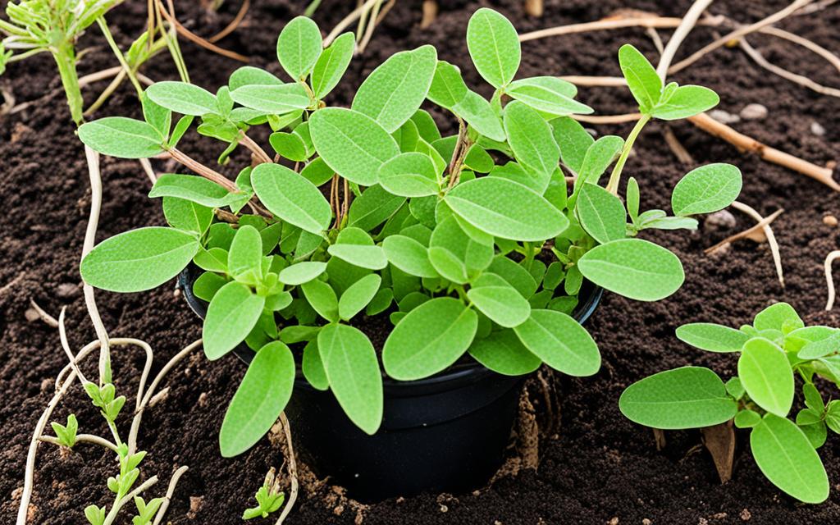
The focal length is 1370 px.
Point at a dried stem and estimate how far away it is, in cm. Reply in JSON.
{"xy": [84, 251], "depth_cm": 60.4}
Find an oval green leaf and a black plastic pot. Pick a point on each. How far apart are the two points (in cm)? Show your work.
Oval green leaf: pixel (139, 258), depth ≈ 51.0 cm
Black plastic pot: pixel (411, 426), depth ≈ 54.7 cm
Gap across the image ≈ 12.1 cm
Depth gap = 54.7 − 51.0 = 3.7 cm
Distance = √(gap across the image² + depth gap²) = √(12.1² + 3.7²) = 12.7 cm
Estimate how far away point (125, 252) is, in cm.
51.0
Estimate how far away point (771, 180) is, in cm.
77.2
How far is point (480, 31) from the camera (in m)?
0.526
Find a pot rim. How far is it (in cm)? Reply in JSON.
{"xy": [389, 383], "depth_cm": 50.7}
